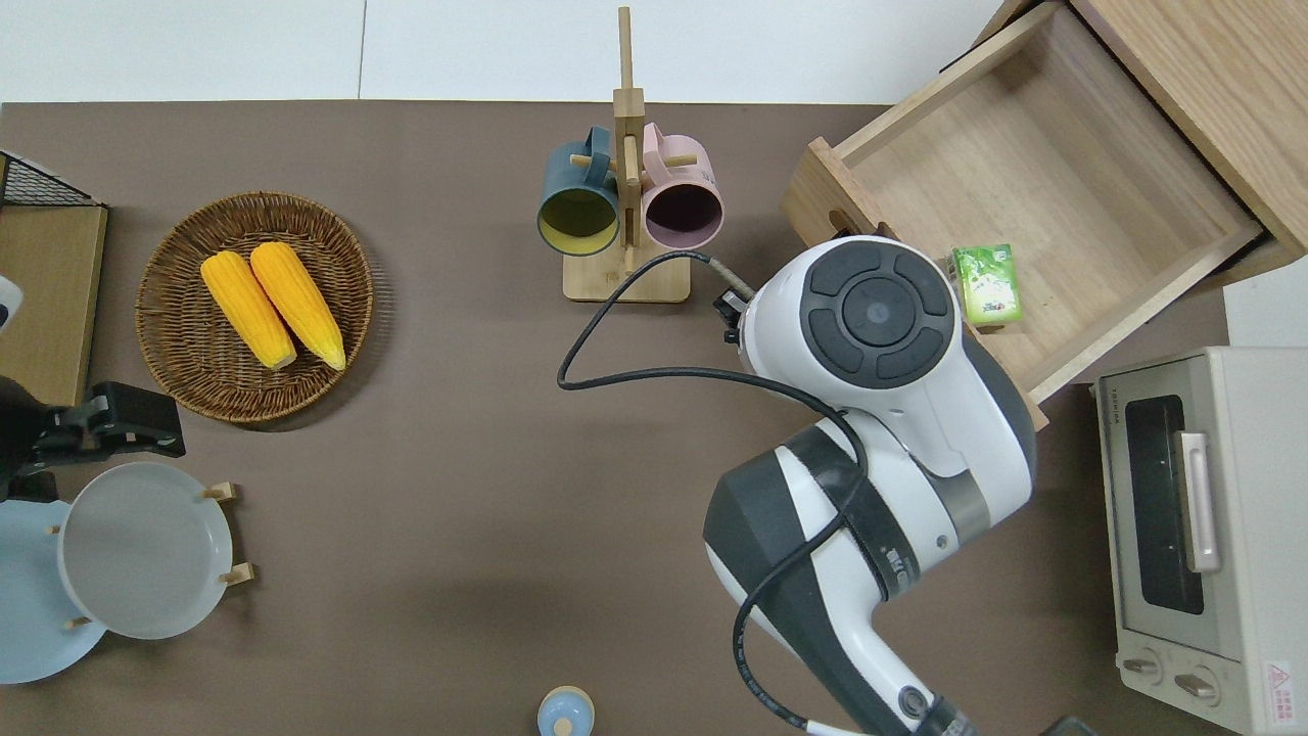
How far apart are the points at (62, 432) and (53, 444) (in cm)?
1.2
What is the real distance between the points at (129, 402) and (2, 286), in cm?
10.6
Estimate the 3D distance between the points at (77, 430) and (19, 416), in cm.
3.5
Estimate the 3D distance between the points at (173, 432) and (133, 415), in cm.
3.6
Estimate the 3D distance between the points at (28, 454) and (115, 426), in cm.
4.2
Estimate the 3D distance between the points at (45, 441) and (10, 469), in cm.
2.8
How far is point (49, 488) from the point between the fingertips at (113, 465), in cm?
4.2
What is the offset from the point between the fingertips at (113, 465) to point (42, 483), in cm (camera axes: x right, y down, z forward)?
-3.9, 1.0, -1.5
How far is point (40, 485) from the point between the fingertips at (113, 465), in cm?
4.4
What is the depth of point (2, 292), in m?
0.35
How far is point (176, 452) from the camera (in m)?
0.51
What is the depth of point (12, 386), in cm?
39.8
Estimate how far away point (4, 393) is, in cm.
38.7
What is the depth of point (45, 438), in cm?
41.1
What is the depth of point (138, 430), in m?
0.45
